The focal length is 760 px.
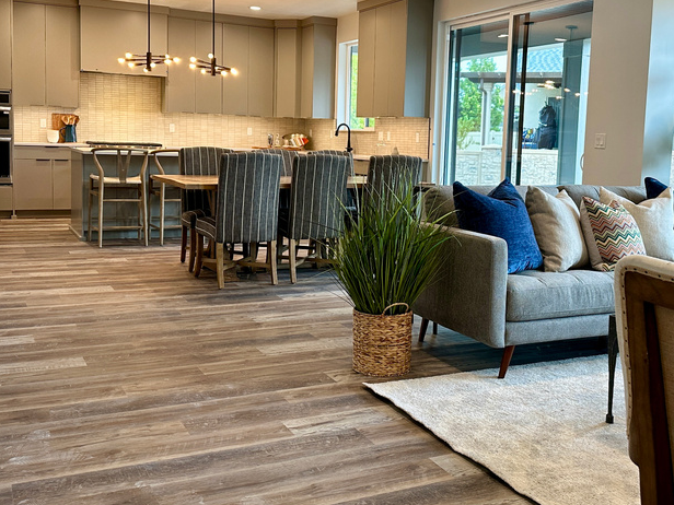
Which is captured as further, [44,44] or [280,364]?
[44,44]

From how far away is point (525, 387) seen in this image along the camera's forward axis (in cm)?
338

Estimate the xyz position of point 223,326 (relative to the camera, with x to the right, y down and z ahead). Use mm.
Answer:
(-648, 422, 4468)

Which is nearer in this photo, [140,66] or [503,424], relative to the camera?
[503,424]

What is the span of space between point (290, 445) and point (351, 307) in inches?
92.4

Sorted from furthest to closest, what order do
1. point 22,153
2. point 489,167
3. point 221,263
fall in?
point 22,153 > point 489,167 > point 221,263

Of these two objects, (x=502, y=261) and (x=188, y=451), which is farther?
(x=502, y=261)

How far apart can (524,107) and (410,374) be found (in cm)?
397

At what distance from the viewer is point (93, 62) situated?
9.79m

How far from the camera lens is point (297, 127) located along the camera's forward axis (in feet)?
36.8

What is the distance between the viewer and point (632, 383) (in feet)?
3.87

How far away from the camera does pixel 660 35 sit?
5.25 m

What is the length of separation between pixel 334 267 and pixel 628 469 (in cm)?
168

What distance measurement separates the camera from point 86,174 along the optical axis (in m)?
7.52

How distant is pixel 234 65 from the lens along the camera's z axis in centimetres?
1058

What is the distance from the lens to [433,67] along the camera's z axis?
800cm

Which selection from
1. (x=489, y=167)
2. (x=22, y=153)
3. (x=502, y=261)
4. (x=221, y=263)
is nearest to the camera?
(x=502, y=261)

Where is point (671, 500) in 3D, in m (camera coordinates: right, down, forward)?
(0.54, 0.40, 1.22)

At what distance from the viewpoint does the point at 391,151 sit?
8.96m

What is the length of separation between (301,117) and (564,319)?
25.4 ft

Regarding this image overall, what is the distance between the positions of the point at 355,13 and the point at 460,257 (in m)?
6.85

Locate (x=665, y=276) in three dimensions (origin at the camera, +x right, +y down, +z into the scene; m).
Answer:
(0.48, 0.03, 1.08)

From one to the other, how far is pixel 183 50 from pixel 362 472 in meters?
8.75
